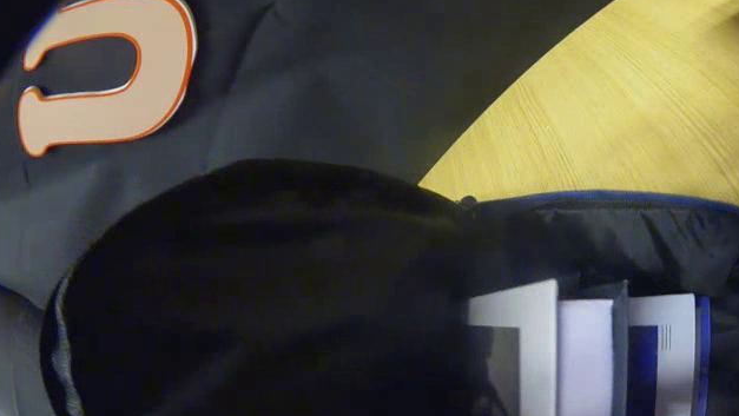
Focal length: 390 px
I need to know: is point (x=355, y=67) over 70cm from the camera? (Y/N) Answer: N
